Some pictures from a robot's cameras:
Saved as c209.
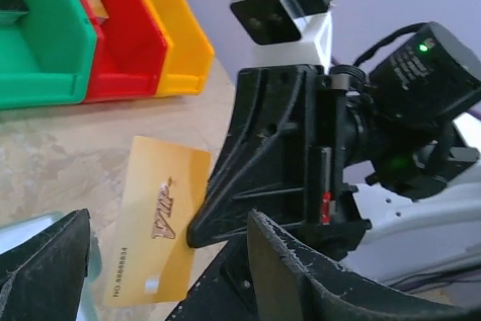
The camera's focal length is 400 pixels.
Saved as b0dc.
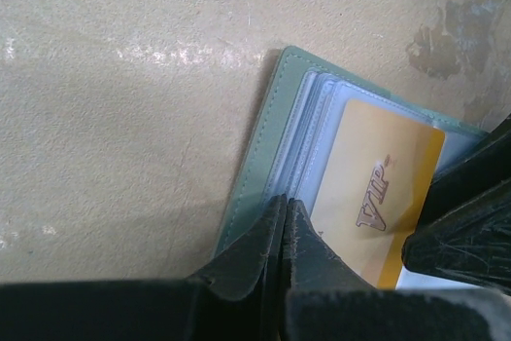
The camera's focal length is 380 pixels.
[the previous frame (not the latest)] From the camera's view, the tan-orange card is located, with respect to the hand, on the left.
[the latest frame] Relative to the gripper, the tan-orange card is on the right.
